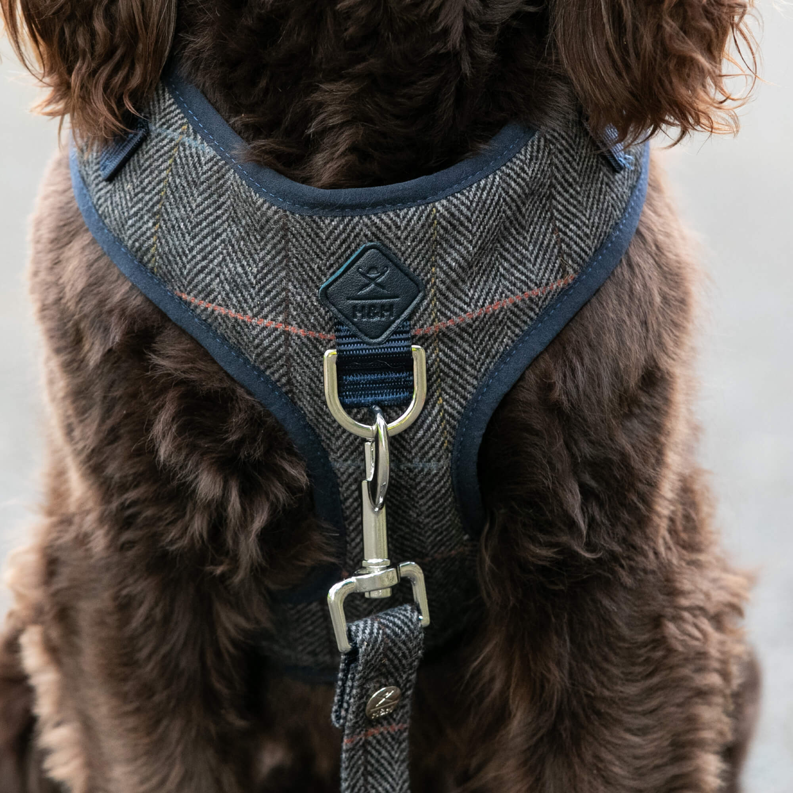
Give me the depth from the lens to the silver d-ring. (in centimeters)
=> 43.3 cm
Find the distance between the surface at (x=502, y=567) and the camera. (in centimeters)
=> 45.9 cm
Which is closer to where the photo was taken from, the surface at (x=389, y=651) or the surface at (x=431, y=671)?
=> the surface at (x=389, y=651)
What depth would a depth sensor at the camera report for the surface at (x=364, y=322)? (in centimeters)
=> 43.0 cm
